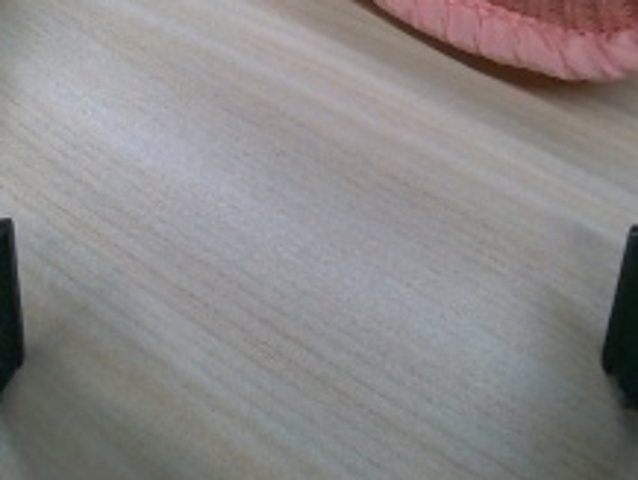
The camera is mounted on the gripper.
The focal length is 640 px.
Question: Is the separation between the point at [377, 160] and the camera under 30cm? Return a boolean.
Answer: True

